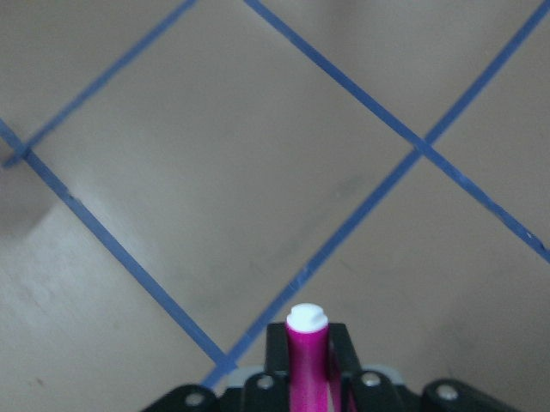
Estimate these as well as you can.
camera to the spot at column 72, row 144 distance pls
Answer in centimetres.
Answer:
~34.6 cm.
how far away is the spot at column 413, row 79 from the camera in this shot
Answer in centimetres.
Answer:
~35.3 cm.
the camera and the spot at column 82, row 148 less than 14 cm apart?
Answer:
No.
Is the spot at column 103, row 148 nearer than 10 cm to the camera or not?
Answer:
No.
